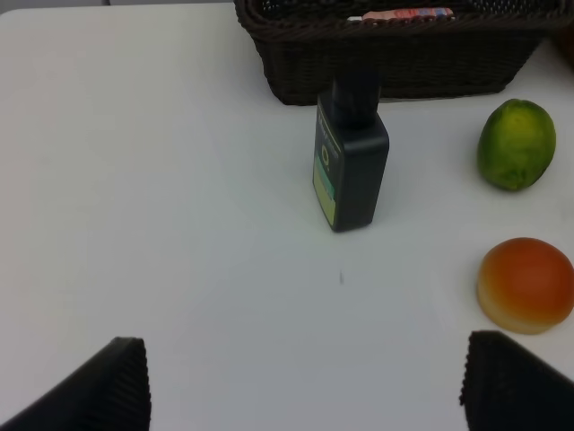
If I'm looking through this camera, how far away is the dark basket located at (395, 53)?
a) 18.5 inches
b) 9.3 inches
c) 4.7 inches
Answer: a)
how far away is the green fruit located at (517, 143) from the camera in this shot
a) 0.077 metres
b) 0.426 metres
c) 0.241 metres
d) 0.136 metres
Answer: b)
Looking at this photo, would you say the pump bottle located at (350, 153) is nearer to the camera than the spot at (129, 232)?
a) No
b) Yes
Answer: b)
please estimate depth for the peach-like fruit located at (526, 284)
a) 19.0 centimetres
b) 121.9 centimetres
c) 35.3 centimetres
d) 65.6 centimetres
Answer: c)
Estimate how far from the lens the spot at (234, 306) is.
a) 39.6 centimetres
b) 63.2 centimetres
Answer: a)
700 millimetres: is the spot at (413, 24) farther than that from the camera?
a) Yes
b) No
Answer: b)
